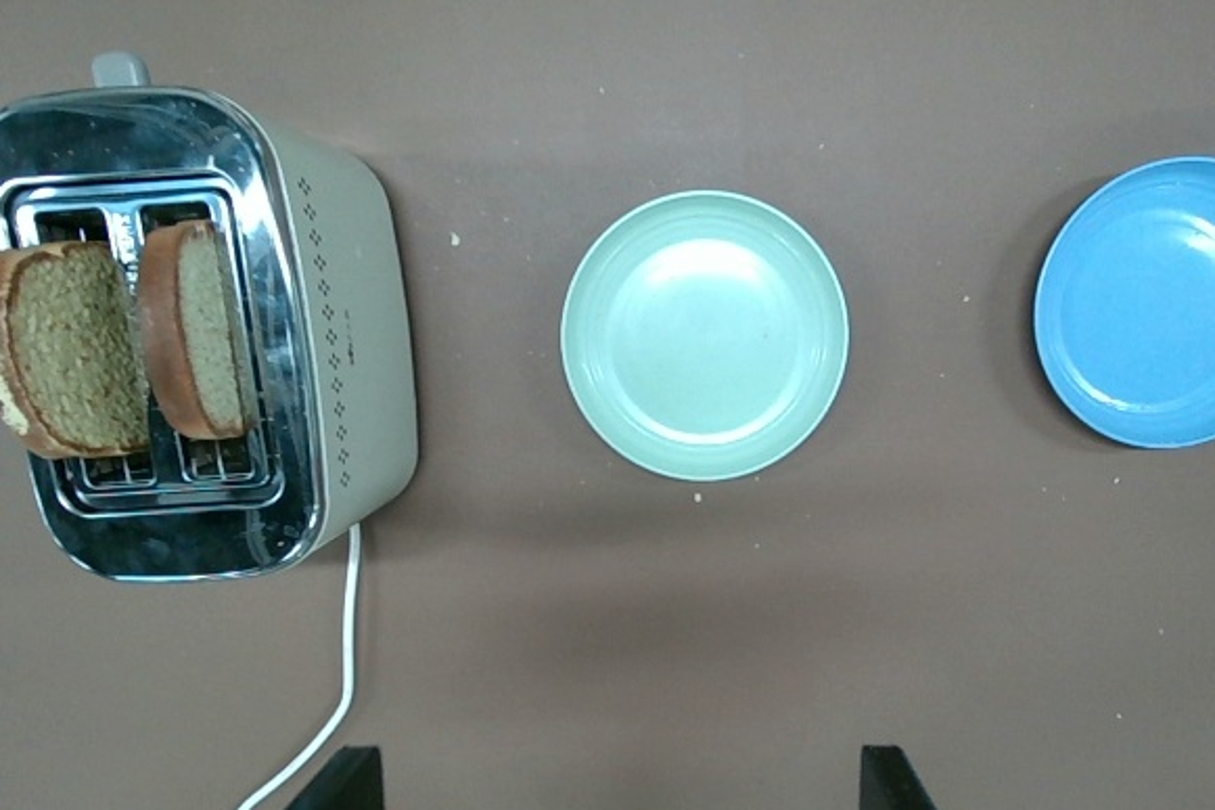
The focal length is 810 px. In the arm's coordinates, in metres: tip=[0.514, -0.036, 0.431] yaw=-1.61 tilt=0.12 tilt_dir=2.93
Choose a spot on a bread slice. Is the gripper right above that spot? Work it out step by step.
Bread slice: at (72, 373)
Where the gripper would land: (674, 417)
Gap right in the picture ≈ -0.290 m
Gap up in the picture ≈ 0.059 m
Picture right, in the arm's axes = (cos(yaw), sin(yaw)) = (cos(-1.61), sin(-1.61)) = (-0.039, -0.999)
Picture up, in the arm's axes = (-sin(yaw), cos(yaw)) = (0.999, -0.039)
Move = gap right × picture right + gap up × picture up = -0.290 × (-0.039, -0.999) + 0.059 × (0.999, -0.039) = (0.070, 0.287) m
Target = tip + move = (0.514, -0.036) + (0.070, 0.287) = (0.584, 0.251) m
Distance to move = √(0.070² + 0.287²) = 0.295 m
Lined up (within 0.02 m)? 0.295 ≥ 0.02, so no
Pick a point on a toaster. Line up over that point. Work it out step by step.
Toaster: at (118, 160)
Where the gripper would land: (674, 417)
Gap right in the picture ≈ -0.261 m
Gap up in the picture ≈ 0.159 m
Picture right, in the arm's axes = (cos(yaw), sin(yaw)) = (cos(-1.61), sin(-1.61)) = (-0.039, -0.999)
Picture up, in the arm's axes = (-sin(yaw), cos(yaw)) = (0.999, -0.039)
Move = gap right × picture right + gap up × picture up = -0.261 × (-0.039, -0.999) + 0.159 × (0.999, -0.039) = (0.169, 0.255) m
Target = tip + move = (0.514, -0.036) + (0.169, 0.255) = (0.683, 0.219) m
Distance to move = √(0.169² + 0.255²) = 0.306 m
Lined up already (within 0.02 m)? 0.306 ≥ 0.02, so no
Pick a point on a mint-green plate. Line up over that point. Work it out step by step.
Mint-green plate: at (703, 317)
Where the gripper would land: (674, 417)
Gap right in the picture ≈ 0.022 m
Gap up in the picture ≈ 0.072 m
Picture right, in the arm's axes = (cos(yaw), sin(yaw)) = (cos(-1.61), sin(-1.61)) = (-0.039, -0.999)
Picture up, in the arm's axes = (-sin(yaw), cos(yaw)) = (0.999, -0.039)
Move = gap right × picture right + gap up × picture up = 0.022 × (-0.039, -0.999) + 0.072 × (0.999, -0.039) = (0.071, -0.025) m
Target = tip + move = (0.514, -0.036) + (0.071, -0.025) = (0.585, -0.061) m
Distance to move = √(0.071² + (-0.025)²) = 0.075 m
Lined up already (within 0.02 m)? 0.075 ≥ 0.02, so no
